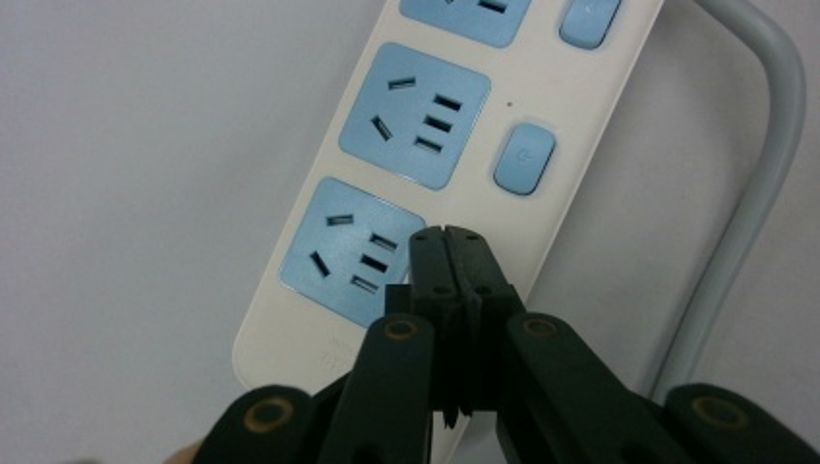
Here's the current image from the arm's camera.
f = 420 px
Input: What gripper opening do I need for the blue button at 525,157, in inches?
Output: Approximately 0.5 in.
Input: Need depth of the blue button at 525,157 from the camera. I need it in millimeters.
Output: Approximately 109 mm.
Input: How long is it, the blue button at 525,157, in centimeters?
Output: Approximately 1.8 cm.
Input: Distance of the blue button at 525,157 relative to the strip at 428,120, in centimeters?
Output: Approximately 2.8 cm.
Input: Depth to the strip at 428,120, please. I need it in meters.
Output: Approximately 0.116 m.
